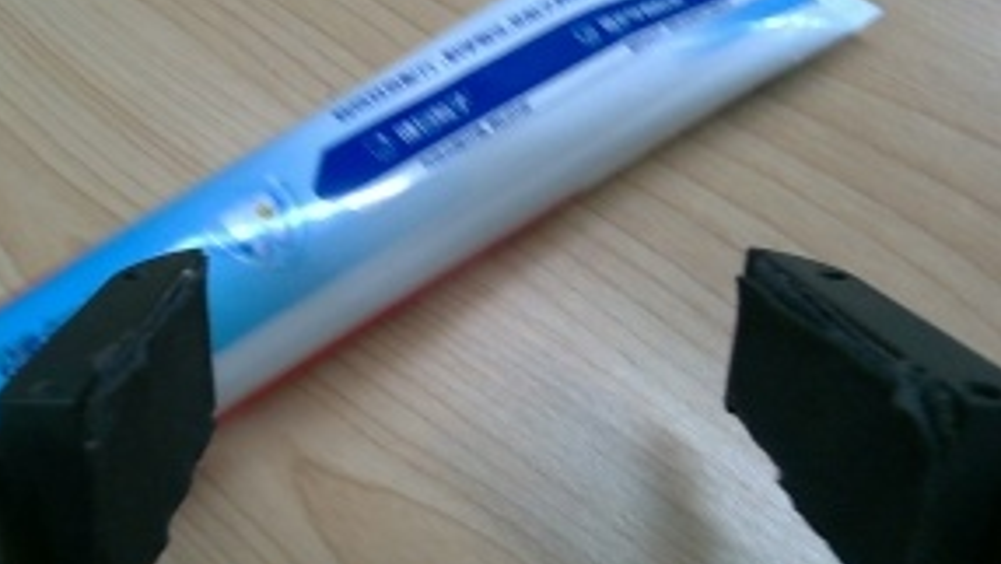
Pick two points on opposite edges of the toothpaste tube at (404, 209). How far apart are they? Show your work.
True span ≈ 3.7 cm
Opposite edges: (339, 100), (442, 272)
Span in pixels = sqrt((442 - 339)^2 + (272 - 100)^2) = 200 px
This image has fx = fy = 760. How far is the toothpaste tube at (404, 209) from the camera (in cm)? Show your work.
Distance from the camera = focal length * true span / span in pixels = 760 * 3.7 / 200 = 14.1 cm
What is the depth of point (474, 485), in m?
0.135
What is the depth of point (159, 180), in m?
0.177
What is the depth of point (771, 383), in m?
0.089
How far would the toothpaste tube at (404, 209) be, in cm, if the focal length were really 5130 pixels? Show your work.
Distance from the camera = focal length * true span / span in pixels = 5130 * 3.7 / 200 = 94.9 cm
